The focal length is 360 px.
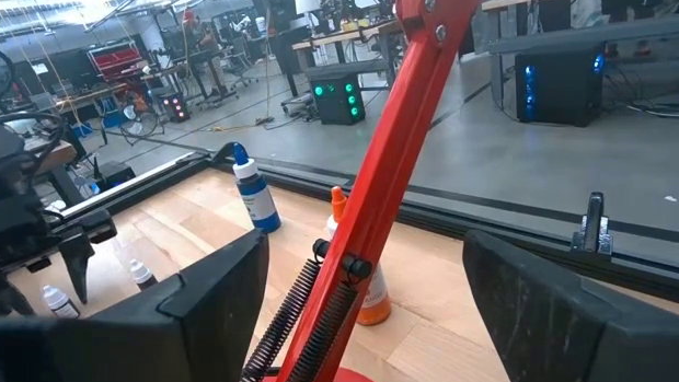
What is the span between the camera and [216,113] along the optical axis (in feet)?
13.909

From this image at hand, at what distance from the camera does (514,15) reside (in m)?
2.620

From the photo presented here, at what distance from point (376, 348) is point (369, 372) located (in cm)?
2.0

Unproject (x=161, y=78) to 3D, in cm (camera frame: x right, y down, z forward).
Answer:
(-204.3, -129.4, 404.2)

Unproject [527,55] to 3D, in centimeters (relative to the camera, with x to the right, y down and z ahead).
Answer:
(133.7, -96.6, 252.3)

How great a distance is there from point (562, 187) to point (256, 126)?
3.214 m

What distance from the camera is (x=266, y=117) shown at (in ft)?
13.674

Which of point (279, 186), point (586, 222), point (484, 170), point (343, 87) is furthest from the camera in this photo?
point (343, 87)

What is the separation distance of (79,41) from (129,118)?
0.866 m

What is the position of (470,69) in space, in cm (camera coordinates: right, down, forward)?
(155.6, -144.5, 422.6)

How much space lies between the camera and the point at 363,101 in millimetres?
3614

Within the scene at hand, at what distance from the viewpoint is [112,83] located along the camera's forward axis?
3771 mm

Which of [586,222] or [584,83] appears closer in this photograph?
[586,222]

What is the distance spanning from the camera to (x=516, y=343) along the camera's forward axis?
0.080 m

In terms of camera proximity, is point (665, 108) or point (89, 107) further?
point (89, 107)

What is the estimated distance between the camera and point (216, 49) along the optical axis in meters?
4.094

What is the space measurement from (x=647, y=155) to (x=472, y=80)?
2.192m

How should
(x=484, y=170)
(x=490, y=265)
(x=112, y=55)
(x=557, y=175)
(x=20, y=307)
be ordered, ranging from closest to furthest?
(x=490, y=265)
(x=20, y=307)
(x=557, y=175)
(x=484, y=170)
(x=112, y=55)

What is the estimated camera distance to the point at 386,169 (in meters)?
0.119

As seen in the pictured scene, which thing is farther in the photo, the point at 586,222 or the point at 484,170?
the point at 484,170

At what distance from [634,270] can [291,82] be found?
3708 mm

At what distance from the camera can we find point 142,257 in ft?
1.592

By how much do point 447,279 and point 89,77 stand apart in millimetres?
4506
